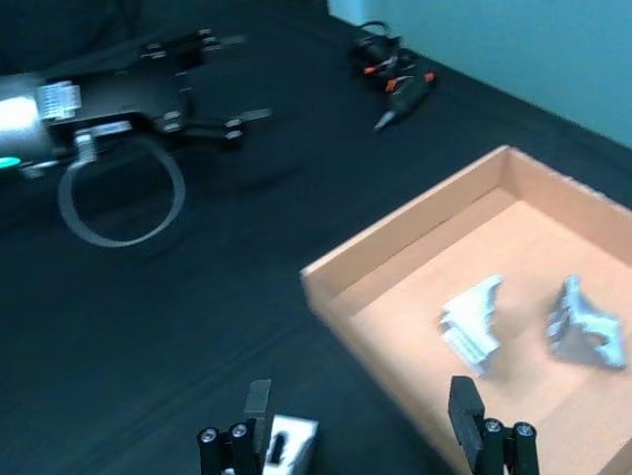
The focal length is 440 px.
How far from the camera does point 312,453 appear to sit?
0.25m

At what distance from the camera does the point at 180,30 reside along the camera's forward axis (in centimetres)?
69.3

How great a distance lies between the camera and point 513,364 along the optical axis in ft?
0.88

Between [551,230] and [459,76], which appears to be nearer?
[551,230]

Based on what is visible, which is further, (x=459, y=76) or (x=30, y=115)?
(x=459, y=76)

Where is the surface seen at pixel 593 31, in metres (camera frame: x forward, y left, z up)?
(0.629, -0.408, 0.302)

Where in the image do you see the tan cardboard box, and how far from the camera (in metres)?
(408, 233), 0.332 metres

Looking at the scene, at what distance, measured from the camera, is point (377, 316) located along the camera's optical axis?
0.30m

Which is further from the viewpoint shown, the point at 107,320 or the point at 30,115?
the point at 107,320

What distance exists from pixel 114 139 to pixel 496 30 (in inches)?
28.00

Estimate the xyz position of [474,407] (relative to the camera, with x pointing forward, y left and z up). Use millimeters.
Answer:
(143, -52, -56)

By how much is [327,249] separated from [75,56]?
25.55 inches

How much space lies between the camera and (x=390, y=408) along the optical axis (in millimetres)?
260

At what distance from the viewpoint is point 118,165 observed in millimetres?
454

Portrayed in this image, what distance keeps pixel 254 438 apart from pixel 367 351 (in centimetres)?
13.3

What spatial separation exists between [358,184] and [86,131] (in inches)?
8.66

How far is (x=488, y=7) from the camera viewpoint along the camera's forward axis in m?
0.76

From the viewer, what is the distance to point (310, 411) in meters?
0.27
